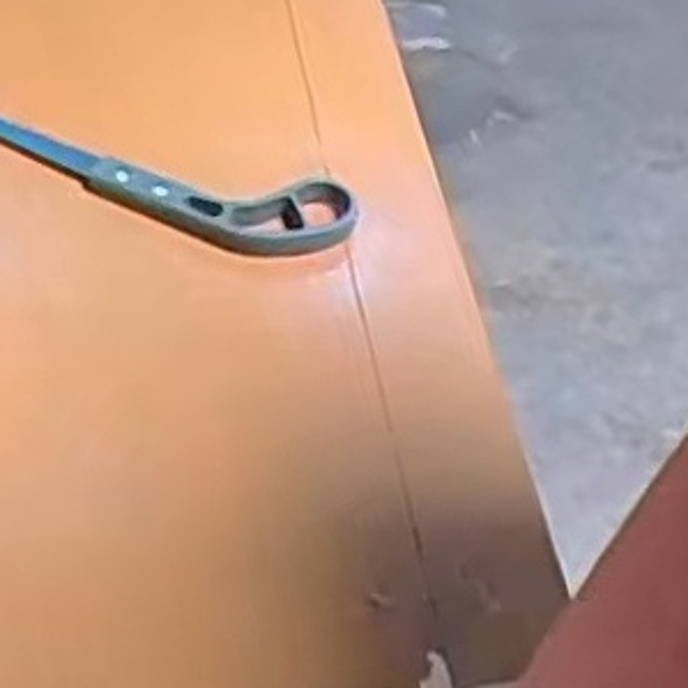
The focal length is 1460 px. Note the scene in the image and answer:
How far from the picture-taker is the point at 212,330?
60.1cm

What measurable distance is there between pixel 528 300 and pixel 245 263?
3.616ft

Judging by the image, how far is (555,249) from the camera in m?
1.791

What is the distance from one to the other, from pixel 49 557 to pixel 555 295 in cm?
123.7

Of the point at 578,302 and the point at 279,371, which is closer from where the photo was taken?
the point at 279,371

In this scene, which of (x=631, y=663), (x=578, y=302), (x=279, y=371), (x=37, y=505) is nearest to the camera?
(x=631, y=663)

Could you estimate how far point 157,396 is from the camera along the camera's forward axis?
0.577m

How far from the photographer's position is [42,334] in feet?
1.868

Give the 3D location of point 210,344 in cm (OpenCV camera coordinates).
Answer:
(-5.5, 0.0, 59.8)

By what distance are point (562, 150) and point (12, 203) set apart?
1.380 metres

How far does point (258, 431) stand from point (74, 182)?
0.476 feet

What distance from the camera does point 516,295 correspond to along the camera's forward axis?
1.710m

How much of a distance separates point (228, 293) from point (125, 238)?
51 mm

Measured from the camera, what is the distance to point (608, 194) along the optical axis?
6.161 feet

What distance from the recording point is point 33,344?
56.7 centimetres

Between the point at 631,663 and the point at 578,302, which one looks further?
the point at 578,302

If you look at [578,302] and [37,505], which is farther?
[578,302]

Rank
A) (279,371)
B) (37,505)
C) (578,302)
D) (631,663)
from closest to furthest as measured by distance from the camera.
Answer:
(631,663)
(37,505)
(279,371)
(578,302)

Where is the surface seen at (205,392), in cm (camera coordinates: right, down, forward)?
(-5.5, 1.9, 58.4)

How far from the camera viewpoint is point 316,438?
1.911ft

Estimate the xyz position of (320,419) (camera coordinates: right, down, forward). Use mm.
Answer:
(-9, 30, 587)

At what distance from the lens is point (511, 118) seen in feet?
6.316
